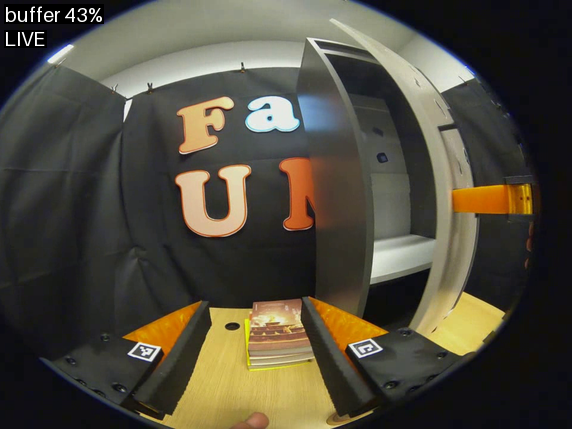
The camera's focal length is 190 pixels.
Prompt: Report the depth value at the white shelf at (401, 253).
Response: 41.0 centimeters

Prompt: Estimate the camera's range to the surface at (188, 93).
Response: 74.4 centimeters

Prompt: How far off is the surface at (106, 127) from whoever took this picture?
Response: 50.9 centimeters

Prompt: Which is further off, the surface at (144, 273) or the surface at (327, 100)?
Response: the surface at (144, 273)

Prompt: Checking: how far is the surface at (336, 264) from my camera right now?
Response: 44.5 centimeters

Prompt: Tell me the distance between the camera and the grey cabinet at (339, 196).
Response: 41.2 centimeters

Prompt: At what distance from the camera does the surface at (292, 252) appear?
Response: 79.0 centimeters

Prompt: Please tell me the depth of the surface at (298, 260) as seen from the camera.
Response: 79.4 centimeters

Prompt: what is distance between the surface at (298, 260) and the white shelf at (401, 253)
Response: 46.8 centimeters

